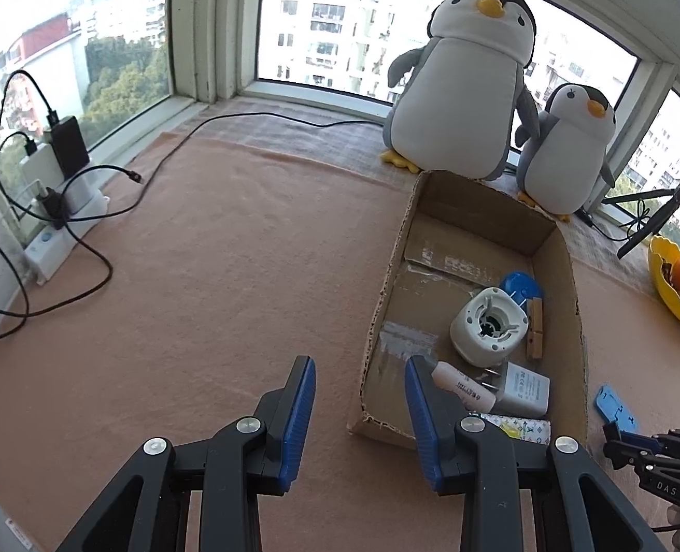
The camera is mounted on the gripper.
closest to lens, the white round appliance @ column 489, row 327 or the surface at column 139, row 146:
the white round appliance @ column 489, row 327
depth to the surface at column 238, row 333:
24.2 cm
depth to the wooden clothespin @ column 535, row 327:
25.0 cm
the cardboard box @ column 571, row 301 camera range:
23.0 cm
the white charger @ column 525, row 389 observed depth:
20.4 cm
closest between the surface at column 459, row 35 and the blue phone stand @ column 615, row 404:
the blue phone stand @ column 615, row 404
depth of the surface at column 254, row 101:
49.8 cm
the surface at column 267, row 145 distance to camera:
41.0 cm
